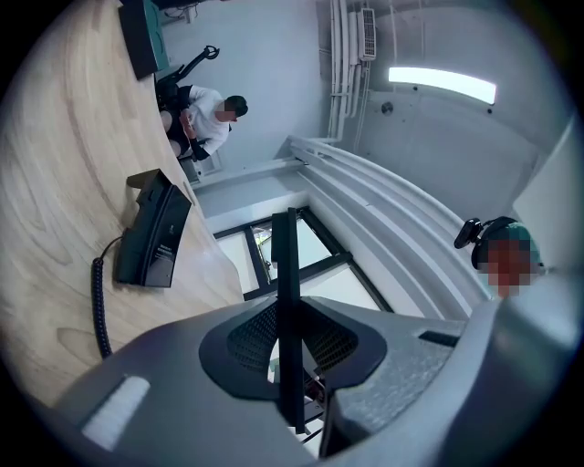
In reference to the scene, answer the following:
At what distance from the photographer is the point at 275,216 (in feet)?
0.41

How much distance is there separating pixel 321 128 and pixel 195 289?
2.93 meters

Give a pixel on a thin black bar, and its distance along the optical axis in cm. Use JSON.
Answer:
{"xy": [286, 273], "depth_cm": 10.7}

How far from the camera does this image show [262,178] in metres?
2.11

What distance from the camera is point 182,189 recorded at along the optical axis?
43.4 cm

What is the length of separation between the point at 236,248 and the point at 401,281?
5.304ft

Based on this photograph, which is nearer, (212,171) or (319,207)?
(319,207)

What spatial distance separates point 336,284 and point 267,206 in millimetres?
1145

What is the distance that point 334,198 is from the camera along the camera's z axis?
158.2 centimetres

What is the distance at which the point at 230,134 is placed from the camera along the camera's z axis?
1.75 m

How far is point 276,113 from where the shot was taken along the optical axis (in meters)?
1.79

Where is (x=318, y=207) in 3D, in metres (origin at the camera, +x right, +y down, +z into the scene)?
(0.325, -0.291, 1.647)

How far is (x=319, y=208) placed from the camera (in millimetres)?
1617

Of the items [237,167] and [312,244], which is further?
[237,167]

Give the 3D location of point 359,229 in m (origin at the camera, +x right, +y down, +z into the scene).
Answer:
(0.631, -0.018, 1.207)

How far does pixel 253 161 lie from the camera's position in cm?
219.8

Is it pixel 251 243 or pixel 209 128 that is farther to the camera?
pixel 251 243

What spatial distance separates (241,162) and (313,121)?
148.0cm
